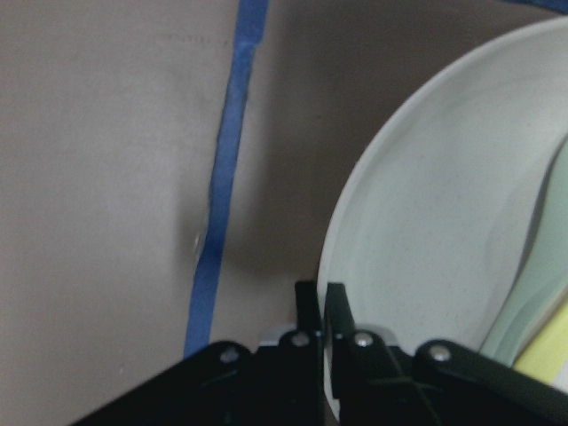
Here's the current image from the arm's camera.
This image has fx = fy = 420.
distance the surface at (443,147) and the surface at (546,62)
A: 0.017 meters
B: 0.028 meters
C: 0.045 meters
C
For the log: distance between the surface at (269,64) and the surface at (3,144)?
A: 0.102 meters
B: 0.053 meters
A
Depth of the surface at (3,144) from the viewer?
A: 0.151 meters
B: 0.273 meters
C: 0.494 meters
A
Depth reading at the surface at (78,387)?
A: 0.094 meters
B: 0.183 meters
B
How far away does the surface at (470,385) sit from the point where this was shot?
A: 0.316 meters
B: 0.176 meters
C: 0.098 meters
C
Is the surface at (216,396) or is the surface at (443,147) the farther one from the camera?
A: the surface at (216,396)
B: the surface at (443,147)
B
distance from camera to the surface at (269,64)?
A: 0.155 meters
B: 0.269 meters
A
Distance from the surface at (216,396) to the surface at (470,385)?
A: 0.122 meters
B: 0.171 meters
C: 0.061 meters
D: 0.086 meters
C
